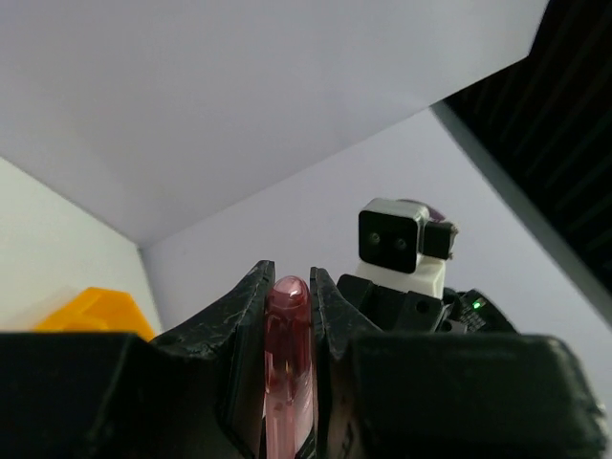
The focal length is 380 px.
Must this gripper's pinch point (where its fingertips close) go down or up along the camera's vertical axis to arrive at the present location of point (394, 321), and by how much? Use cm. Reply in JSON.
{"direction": "down", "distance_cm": 3.5}

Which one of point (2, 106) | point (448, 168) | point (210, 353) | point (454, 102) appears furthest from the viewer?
point (454, 102)

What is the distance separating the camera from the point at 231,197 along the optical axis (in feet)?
3.180

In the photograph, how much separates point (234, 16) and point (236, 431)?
0.638 m

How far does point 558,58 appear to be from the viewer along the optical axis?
7.613ft

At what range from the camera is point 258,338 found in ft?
0.332

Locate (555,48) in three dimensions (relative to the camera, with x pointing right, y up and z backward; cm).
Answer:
(154.8, 114.8, -230.9)

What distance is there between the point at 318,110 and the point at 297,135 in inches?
3.06

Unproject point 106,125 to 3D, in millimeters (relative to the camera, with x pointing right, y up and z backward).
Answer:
(-345, 185, -644)

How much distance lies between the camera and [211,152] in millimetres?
809

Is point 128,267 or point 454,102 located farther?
point 454,102

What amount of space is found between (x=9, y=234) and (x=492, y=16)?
3.299 ft

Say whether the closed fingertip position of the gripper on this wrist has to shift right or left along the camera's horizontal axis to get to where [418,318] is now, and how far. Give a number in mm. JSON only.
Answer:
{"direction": "right", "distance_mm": 66}

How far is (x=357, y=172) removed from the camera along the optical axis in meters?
0.999

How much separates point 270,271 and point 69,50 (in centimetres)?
56.5

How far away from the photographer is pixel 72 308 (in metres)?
0.518

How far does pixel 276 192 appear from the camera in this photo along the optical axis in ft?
3.309

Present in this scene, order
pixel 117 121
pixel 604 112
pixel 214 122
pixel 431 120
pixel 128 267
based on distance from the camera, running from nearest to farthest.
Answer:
pixel 117 121, pixel 214 122, pixel 128 267, pixel 431 120, pixel 604 112

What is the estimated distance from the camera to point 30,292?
20.15 inches

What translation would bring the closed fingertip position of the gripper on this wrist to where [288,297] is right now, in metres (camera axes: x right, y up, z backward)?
(0.000, -0.005, 0.027)

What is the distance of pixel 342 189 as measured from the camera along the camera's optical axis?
985 millimetres

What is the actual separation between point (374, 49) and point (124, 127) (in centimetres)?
50.7

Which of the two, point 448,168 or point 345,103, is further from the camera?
point 448,168

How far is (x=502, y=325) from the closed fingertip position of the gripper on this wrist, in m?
0.188

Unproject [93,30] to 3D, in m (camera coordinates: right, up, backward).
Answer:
(-0.293, 0.279, -0.512)

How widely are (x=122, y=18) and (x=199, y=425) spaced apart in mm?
611

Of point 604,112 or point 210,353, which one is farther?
point 604,112
